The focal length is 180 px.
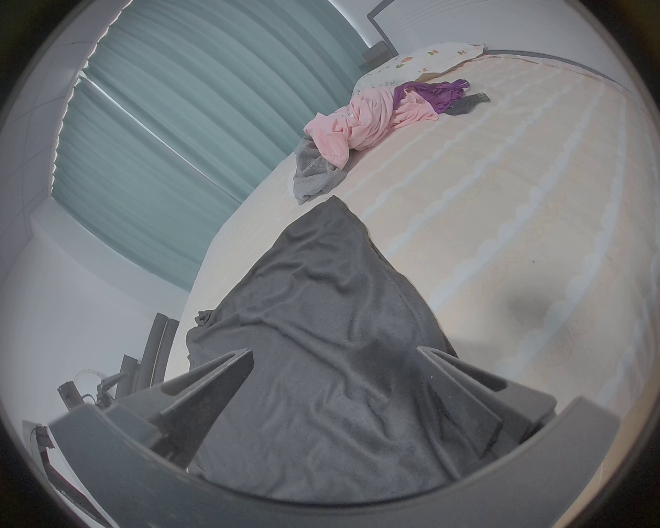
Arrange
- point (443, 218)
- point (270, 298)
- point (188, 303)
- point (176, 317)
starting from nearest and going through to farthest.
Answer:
1. point (443, 218)
2. point (270, 298)
3. point (188, 303)
4. point (176, 317)

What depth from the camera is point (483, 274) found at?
11.7 cm

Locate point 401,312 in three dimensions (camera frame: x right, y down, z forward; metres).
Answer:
(0.061, 0.041, 0.143)

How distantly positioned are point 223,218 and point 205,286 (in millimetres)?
1147

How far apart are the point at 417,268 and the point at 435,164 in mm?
166

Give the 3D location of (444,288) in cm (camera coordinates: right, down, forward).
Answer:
(9.7, 2.1, 13.5)

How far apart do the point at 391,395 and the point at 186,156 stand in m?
1.890

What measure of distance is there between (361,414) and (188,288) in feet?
9.326

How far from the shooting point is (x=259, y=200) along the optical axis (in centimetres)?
79.7

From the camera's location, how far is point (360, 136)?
1.026 feet

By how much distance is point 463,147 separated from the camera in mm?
187

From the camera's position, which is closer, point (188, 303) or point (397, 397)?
point (397, 397)

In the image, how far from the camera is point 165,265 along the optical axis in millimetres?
1751

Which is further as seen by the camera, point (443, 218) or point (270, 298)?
point (270, 298)

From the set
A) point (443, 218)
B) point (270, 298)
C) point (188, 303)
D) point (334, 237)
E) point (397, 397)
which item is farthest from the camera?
point (188, 303)

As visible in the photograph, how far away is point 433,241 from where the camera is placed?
161mm

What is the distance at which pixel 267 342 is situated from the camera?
0.773 feet

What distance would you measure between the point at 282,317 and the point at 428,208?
9.13 inches

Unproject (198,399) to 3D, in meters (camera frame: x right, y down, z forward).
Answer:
(-0.048, 0.049, 0.046)

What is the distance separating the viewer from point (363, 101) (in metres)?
0.290

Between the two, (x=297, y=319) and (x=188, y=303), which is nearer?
(x=297, y=319)

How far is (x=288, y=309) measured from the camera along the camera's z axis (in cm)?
24.0

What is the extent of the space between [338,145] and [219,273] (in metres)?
0.605
